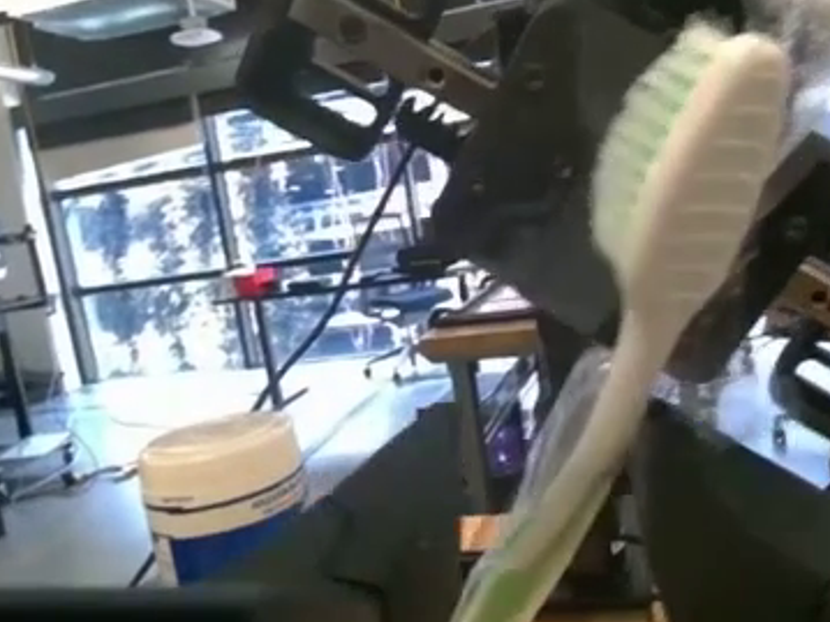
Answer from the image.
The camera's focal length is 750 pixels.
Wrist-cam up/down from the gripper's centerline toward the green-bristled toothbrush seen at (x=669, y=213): up
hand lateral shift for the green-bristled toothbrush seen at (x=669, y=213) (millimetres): right: 13
